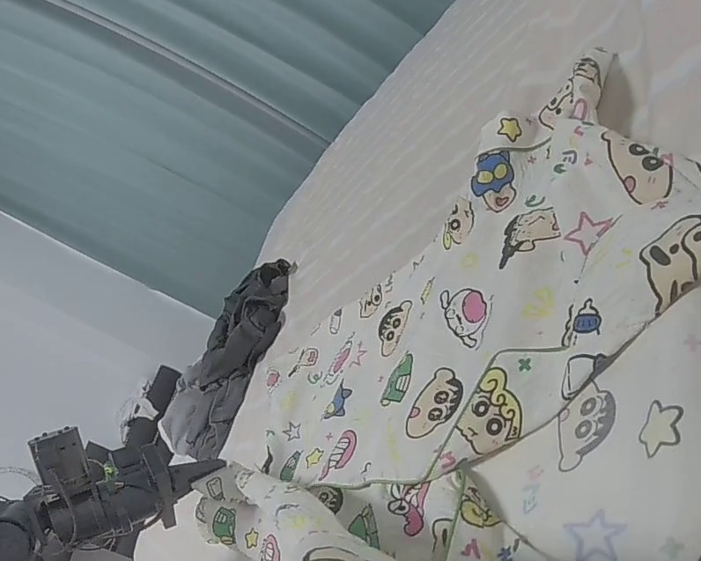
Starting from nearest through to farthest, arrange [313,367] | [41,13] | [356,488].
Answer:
[356,488] < [313,367] < [41,13]

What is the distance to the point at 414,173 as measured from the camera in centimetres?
64.2

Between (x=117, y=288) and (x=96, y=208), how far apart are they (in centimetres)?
60.3

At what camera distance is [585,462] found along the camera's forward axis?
0.585 feet

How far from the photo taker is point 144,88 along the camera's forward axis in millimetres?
1804

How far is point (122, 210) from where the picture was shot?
93.71 inches

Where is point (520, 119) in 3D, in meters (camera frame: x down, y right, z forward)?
(-0.141, 0.144, 0.383)

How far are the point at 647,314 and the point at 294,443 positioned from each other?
0.406 meters

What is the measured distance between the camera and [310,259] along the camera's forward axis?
0.959 m

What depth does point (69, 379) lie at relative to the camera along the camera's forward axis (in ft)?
8.030

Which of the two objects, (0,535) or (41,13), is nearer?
(0,535)

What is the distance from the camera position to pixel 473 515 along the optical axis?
20.2 cm

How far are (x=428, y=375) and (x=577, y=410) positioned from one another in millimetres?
131

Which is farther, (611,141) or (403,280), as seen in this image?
(403,280)

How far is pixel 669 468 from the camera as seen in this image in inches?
5.52

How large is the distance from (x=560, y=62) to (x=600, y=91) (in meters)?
0.122

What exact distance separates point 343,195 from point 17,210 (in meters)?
2.604

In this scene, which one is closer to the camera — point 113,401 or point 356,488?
point 356,488

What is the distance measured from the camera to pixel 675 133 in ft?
0.772

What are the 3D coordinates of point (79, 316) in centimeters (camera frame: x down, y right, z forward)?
(16.5, -169.0, 258.6)

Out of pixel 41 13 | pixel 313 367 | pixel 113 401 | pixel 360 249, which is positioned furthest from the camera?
pixel 113 401

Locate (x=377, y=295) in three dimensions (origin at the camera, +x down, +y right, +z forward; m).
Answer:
(0.016, 0.029, 0.499)

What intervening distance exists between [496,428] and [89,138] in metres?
2.382
